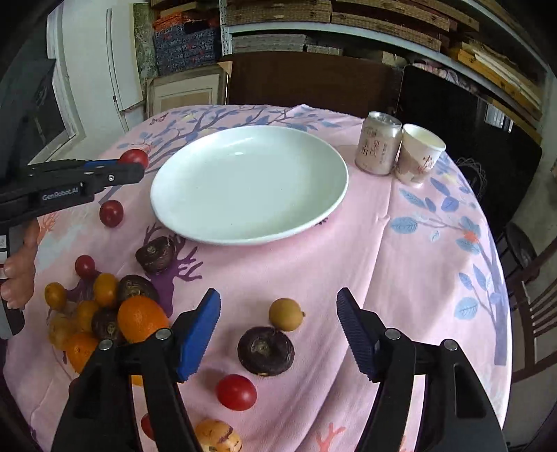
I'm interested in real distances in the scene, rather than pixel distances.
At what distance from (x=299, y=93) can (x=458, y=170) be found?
2.798 ft

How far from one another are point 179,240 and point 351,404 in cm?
23.6

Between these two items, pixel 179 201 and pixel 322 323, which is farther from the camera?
pixel 179 201

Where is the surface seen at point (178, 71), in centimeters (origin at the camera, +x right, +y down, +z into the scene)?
(-62.4, -101.6, 90.9)

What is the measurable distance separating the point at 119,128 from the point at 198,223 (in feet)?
4.610

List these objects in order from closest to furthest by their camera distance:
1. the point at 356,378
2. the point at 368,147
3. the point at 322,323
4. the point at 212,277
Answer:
1. the point at 356,378
2. the point at 322,323
3. the point at 212,277
4. the point at 368,147

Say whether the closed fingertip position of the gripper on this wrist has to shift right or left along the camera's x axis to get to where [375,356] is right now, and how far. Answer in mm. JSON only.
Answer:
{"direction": "right", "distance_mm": 35}

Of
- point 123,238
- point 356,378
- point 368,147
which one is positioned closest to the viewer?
point 356,378

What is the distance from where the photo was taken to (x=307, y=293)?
0.188 m

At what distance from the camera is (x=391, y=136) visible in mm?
248

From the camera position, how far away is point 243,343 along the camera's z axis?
0.144 metres

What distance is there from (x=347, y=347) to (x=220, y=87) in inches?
48.07

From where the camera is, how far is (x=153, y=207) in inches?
8.26

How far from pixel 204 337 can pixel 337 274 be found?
145 mm

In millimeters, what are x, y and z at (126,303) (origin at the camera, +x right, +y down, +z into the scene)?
(-117, 51, 127)

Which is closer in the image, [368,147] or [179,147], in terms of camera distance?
[368,147]

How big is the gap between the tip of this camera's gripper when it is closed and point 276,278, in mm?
69

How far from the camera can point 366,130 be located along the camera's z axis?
0.267 m

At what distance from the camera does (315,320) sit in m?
0.172

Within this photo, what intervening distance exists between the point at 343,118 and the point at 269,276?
16.78 inches

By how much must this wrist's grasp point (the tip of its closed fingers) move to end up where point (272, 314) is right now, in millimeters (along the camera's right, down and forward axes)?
(-7, 25, 33)

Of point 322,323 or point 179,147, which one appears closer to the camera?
point 322,323

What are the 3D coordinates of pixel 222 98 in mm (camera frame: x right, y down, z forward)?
(-305, -736, 942)

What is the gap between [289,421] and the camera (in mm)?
117

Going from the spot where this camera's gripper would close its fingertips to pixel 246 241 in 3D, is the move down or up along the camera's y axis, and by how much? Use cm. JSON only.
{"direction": "up", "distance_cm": 3.3}

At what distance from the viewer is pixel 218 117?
1.456 ft

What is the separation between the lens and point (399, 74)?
0.650 m
